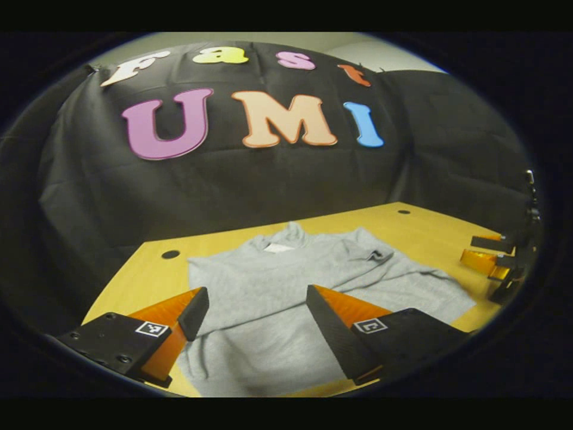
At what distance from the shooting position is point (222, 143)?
0.551m

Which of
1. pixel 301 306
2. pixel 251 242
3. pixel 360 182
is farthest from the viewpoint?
pixel 360 182

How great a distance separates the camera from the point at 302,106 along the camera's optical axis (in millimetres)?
633

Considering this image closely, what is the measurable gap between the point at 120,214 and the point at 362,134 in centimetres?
102.2

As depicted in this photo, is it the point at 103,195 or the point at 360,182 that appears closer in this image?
the point at 103,195

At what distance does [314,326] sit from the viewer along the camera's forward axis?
21.9cm

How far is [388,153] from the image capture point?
30.20 inches

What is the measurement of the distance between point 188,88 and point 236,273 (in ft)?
2.125

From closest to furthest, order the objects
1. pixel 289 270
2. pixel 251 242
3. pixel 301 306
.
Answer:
pixel 301 306 < pixel 289 270 < pixel 251 242

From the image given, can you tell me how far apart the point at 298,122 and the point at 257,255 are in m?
0.546

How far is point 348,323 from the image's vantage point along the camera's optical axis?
78 millimetres

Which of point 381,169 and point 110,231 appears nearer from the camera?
point 110,231

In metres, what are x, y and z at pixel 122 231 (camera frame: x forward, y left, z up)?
(0.496, 0.582, -0.062)

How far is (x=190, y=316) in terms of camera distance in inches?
3.52

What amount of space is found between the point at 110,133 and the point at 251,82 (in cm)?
53.1

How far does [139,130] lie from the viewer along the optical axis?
1.348ft

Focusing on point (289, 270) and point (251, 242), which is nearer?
point (289, 270)

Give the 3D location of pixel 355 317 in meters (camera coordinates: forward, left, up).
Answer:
(0.084, -0.039, -0.061)

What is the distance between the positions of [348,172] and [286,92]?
43.9cm

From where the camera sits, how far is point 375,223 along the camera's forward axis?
2.181 ft

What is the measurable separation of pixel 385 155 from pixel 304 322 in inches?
33.23

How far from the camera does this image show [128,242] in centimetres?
51.6

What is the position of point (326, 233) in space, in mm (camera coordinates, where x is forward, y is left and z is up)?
(597, -130, -67)
